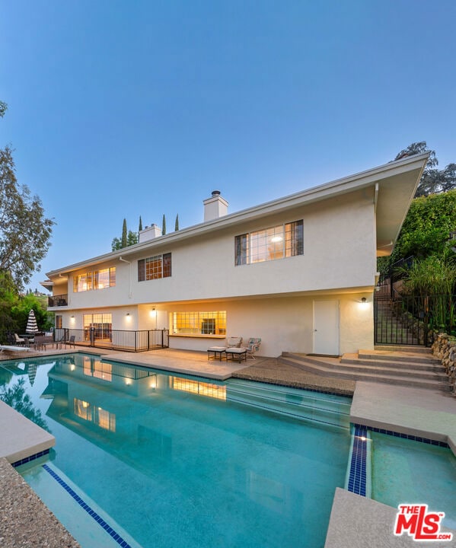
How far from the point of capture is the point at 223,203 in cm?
1139

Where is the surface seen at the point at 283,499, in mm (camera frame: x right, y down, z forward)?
(684, 2778, 3092)

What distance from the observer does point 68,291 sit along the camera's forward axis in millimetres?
18609

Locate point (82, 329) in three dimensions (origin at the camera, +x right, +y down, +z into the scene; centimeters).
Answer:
(-1068, 405, 1845)

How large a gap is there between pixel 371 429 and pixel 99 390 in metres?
7.34

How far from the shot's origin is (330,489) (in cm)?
325

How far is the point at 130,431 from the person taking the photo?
497 centimetres

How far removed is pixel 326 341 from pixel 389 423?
5.09m

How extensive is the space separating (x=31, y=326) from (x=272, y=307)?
1615cm

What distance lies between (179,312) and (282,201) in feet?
28.8

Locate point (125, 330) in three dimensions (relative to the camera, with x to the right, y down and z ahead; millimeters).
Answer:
(-5717, 3155, 13977)

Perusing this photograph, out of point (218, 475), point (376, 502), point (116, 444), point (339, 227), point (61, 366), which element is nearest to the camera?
point (376, 502)

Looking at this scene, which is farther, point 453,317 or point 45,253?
point 45,253

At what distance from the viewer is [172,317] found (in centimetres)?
1435

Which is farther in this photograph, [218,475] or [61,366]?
[61,366]

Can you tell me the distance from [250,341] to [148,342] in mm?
6205

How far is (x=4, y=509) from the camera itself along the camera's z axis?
2.57 meters

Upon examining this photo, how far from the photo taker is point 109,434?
4895 millimetres

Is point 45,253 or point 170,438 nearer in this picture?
point 170,438

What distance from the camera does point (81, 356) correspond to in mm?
13297

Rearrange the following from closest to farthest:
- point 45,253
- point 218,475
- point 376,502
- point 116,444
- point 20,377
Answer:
point 376,502 → point 218,475 → point 116,444 → point 20,377 → point 45,253

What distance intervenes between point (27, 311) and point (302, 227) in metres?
23.8

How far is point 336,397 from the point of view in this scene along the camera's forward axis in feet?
21.1
